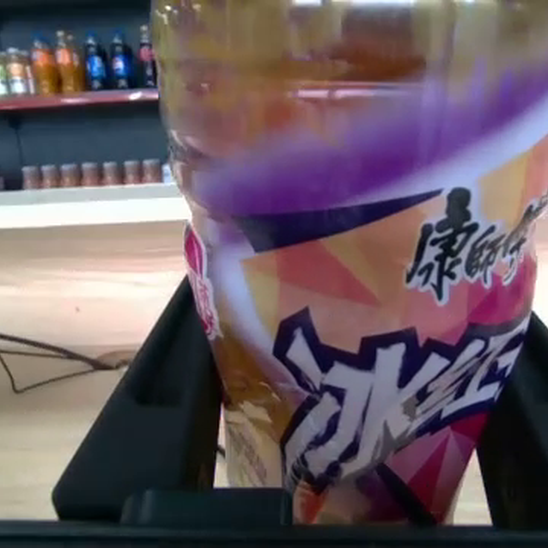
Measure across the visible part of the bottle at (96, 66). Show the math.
Actual size ~ 17.3 cm
Edges: (93, 33), (98, 88)
Size in pixels = sqrt((98 - 93)**2 + (88 - 33)**2) = 55 px
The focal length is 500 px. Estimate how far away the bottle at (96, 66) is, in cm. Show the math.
Distance from the camera = focal length * actual size / size in pixels = 500 * 17.3 / 55 = 157.3 cm
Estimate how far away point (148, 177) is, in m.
1.743
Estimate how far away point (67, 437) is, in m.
0.396
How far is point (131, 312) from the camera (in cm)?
54.8
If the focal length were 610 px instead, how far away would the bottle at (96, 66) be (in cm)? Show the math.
Distance from the camera = focal length * actual size / size in pixels = 610 * 17.3 / 55 = 191.9 cm
